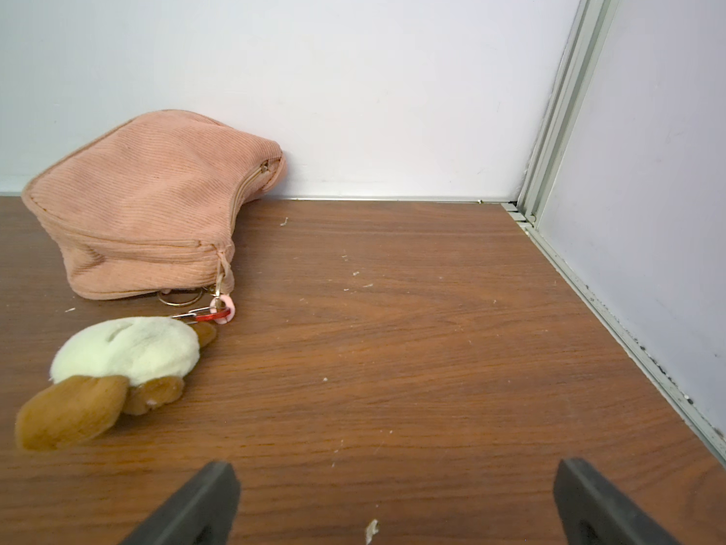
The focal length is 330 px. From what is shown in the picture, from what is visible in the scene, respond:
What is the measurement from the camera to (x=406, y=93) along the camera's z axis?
0.418m

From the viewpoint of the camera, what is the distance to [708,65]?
10.38 inches

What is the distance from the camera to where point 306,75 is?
402 millimetres

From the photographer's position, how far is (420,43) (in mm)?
393

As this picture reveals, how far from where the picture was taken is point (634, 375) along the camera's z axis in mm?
255

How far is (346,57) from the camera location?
15.57 inches

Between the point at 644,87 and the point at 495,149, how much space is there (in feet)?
0.573

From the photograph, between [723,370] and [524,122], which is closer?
[723,370]

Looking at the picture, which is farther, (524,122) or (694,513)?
(524,122)

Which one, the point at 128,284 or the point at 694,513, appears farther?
the point at 128,284

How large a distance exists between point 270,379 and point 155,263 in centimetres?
14.8

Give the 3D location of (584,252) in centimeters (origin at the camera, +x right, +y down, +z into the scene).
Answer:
(28.2, -2.3, 39.8)

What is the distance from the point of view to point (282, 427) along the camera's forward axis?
0.214 metres

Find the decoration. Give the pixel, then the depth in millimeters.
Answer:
[127, 352], 214 millimeters

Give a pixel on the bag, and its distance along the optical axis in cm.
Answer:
(147, 205), 30.6 cm

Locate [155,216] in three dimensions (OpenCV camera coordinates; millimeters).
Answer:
(-180, -45, 302)

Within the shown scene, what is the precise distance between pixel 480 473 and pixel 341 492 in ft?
0.279

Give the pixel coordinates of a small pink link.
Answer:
[224,307]

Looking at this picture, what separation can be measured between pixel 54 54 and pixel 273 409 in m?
0.429

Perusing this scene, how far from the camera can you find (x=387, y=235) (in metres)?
0.416
